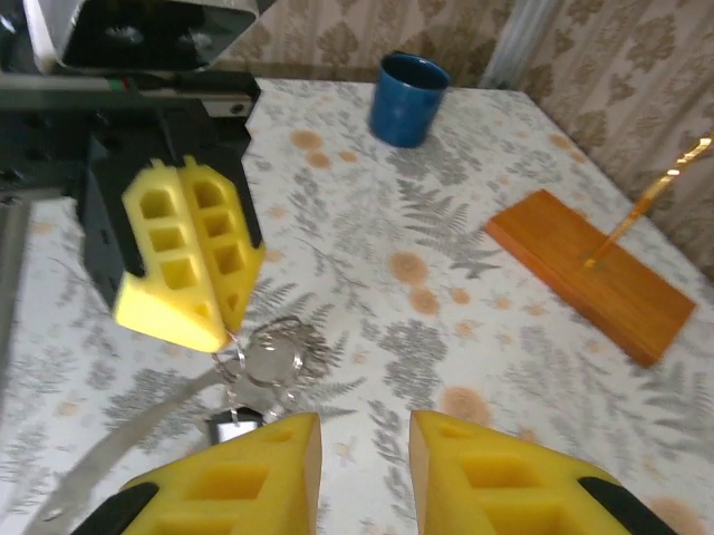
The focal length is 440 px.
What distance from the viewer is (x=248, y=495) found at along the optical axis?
72mm

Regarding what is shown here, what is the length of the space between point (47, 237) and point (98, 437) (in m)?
0.185

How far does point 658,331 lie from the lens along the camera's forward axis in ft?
1.383

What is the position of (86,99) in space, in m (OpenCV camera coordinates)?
(-0.085, -0.052, 0.133)

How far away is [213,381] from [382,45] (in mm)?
613

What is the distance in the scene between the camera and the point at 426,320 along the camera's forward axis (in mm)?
392

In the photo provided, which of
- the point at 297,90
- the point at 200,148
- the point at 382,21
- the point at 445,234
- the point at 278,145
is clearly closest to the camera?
the point at 200,148

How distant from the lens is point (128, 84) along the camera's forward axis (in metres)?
0.146

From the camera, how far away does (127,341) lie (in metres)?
0.318

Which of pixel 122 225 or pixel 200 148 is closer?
pixel 122 225

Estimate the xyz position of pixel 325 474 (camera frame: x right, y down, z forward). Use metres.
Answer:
(-0.023, 0.138, 0.289)

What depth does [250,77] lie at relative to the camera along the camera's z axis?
0.184 m

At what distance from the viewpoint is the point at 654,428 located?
0.370 meters

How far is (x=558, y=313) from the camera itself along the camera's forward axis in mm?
433

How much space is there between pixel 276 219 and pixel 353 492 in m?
0.257

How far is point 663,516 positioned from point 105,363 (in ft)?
1.385

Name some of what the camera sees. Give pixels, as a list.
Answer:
- keyring (273, 354)

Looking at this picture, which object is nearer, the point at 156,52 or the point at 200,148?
the point at 156,52
